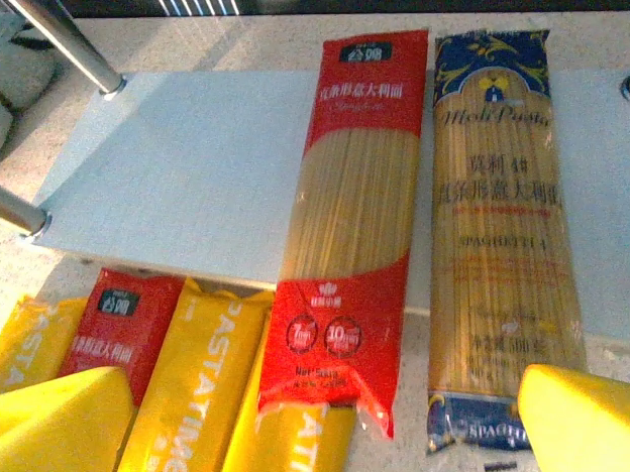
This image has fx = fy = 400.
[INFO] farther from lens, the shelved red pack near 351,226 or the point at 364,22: the point at 364,22
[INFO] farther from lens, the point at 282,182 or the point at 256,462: the point at 282,182
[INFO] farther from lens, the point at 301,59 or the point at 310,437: the point at 301,59
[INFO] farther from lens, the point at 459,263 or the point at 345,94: the point at 345,94
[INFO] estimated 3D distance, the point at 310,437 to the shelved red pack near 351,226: 5.6 in
